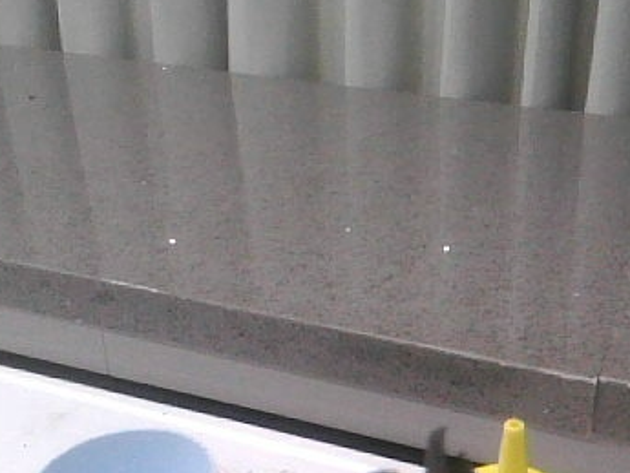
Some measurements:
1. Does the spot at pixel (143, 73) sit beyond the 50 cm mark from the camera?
Yes.
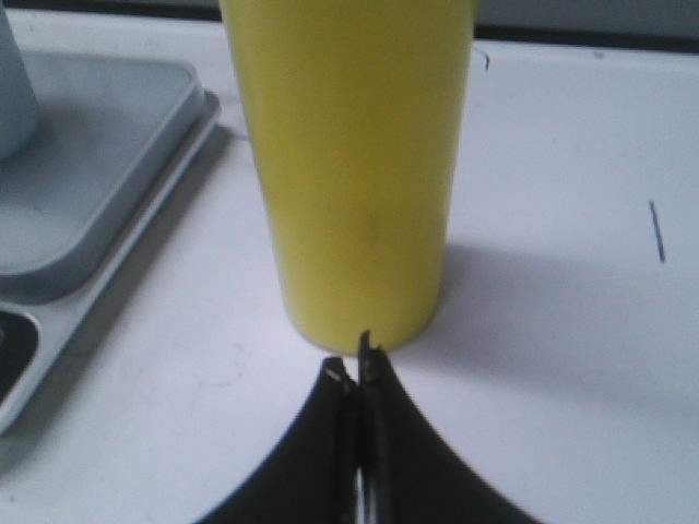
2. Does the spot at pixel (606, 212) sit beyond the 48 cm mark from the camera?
No.
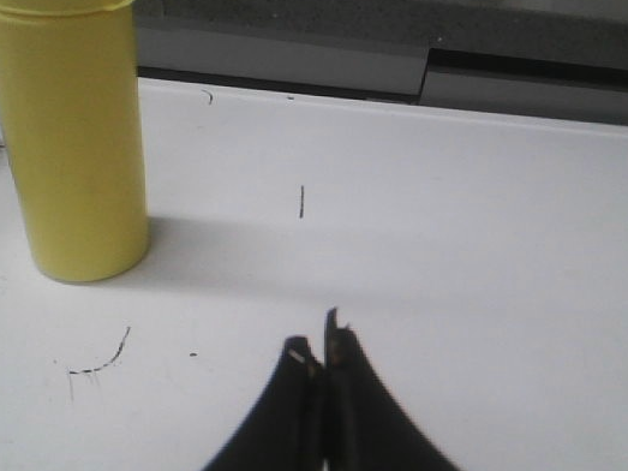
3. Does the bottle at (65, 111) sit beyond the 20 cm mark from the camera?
Yes.
